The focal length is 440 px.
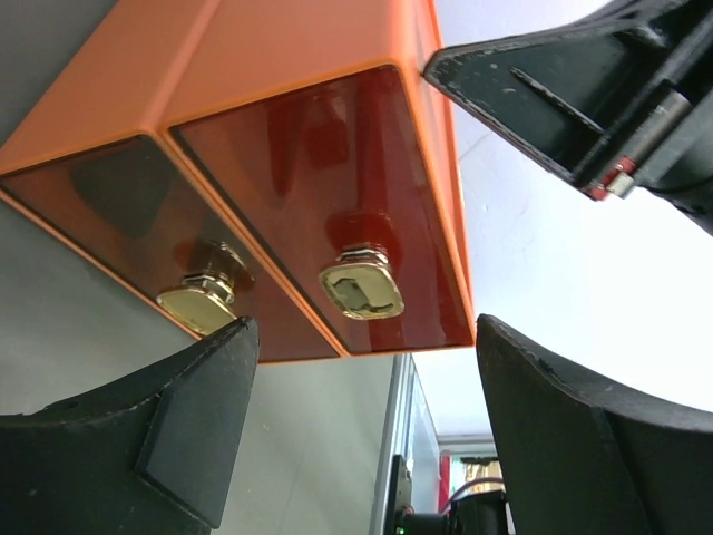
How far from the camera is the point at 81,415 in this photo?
66 mm

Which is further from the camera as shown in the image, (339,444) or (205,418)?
(339,444)

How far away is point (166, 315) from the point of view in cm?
21.8

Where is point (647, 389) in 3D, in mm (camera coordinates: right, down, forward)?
(464, 197, 699)

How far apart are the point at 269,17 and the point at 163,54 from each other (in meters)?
0.040

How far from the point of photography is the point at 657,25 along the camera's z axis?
0.572 ft

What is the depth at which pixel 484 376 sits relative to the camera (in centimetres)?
13.6

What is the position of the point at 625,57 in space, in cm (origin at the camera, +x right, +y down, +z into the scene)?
(11.1, -8.9, 18.2)

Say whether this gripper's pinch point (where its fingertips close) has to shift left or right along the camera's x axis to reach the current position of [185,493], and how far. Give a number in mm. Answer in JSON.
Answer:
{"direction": "left", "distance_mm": 38}

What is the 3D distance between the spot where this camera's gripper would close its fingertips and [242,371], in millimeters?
43

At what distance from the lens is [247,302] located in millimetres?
198

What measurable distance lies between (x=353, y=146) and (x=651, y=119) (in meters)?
0.134

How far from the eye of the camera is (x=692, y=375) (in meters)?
0.667

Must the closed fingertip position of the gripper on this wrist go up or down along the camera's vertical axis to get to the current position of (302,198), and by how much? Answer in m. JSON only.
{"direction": "up", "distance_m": 0.042}

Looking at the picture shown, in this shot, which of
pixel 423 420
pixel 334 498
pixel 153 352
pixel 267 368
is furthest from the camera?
pixel 423 420

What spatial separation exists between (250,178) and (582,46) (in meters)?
0.149

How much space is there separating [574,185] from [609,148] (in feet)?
0.067

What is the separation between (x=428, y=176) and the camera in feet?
0.435

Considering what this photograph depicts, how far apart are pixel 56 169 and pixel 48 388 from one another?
0.082 meters

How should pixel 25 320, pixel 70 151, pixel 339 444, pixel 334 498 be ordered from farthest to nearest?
pixel 339 444 > pixel 334 498 > pixel 25 320 > pixel 70 151

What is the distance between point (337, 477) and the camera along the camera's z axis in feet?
1.315

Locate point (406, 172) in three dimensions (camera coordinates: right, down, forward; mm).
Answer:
(13, -29, 132)

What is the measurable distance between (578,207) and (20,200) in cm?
57.1

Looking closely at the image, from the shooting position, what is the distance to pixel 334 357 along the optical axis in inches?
9.42

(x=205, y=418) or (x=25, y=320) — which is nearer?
(x=205, y=418)

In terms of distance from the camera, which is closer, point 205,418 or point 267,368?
point 205,418

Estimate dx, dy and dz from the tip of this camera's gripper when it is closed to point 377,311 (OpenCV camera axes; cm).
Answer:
(0.5, -0.2, 2.4)
